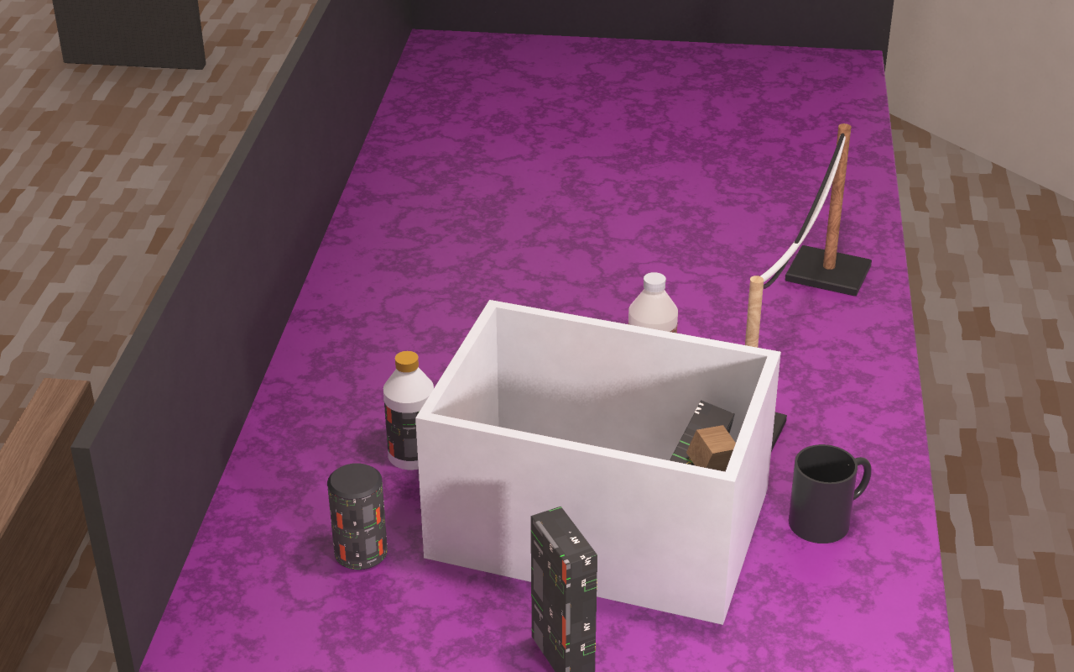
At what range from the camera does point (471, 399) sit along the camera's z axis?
209.8 centimetres

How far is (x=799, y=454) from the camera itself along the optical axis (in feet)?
6.819

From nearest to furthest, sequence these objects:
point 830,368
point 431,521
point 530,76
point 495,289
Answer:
point 431,521
point 830,368
point 495,289
point 530,76

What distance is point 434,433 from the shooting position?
6.391 ft

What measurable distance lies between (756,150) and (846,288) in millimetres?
465

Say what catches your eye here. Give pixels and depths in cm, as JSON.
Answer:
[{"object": "bottle", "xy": [404, 409], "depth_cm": 215.3}, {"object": "block", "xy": [711, 448], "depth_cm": 196.9}]

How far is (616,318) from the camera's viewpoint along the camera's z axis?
2498mm

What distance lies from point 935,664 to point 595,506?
43.1cm

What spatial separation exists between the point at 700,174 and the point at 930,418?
1078 millimetres

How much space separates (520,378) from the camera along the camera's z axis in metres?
2.185

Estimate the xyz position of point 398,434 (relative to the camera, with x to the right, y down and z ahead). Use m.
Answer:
(-0.181, 0.129, 2.180)

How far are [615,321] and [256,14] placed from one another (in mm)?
3248

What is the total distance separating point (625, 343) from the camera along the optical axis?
82.63 inches

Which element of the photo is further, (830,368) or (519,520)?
(830,368)

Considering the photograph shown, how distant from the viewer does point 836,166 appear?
243.7cm

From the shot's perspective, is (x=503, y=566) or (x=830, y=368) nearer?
(x=503, y=566)

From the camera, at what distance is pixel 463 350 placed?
205.4cm

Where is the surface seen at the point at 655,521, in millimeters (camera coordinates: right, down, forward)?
(137, 213, 1916)
